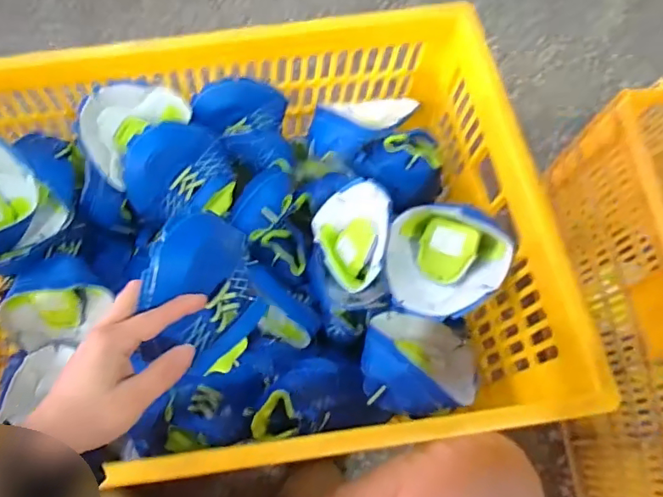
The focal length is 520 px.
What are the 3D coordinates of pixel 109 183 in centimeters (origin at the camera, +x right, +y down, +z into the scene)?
(-27.6, -8.1, 61.7)

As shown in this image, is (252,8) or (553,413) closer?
(553,413)

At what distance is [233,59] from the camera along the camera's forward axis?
63.9 cm

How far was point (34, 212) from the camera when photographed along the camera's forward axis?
1.884 ft

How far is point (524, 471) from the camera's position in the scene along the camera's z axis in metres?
0.491

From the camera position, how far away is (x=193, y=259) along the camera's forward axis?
0.376 metres

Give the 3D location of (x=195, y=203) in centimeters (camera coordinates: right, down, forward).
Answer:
(-17.2, -5.7, 64.2)

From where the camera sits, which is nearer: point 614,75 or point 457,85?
point 457,85

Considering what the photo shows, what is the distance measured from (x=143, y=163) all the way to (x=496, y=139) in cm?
39.9

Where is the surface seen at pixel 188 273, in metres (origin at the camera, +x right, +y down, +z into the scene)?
(-0.105, 0.018, 0.373)

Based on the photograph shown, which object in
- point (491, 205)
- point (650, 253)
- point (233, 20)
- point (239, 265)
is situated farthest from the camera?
point (233, 20)

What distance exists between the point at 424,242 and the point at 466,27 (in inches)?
9.83

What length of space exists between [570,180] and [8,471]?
832 millimetres

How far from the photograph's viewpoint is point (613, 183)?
77.5 centimetres

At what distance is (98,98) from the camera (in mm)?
602

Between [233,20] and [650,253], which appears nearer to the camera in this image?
[650,253]

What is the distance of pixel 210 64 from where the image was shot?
634mm

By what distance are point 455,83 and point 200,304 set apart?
46.0cm

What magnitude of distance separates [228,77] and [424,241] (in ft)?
1.013

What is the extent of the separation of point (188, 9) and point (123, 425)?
42.67 inches

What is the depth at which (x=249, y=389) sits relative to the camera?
24.76 inches

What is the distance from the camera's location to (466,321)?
0.702m

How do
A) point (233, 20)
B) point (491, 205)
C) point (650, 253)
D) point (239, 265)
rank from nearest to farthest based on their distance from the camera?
point (239, 265) → point (491, 205) → point (650, 253) → point (233, 20)
